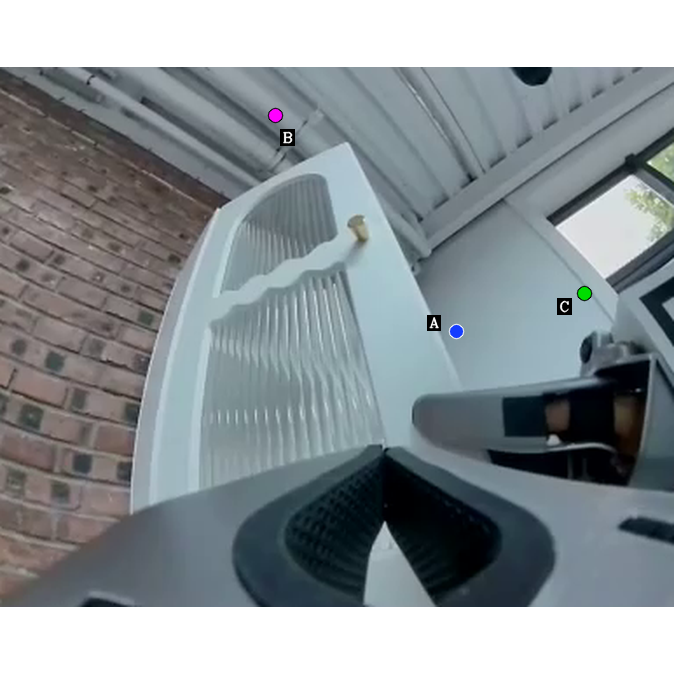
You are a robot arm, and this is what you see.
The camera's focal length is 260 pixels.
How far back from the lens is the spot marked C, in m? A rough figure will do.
It's about 0.9 metres away.

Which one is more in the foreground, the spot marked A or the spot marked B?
It looks like the spot marked B is nearer.

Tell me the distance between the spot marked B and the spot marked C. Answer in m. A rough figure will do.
Best guess: 1.6 metres.

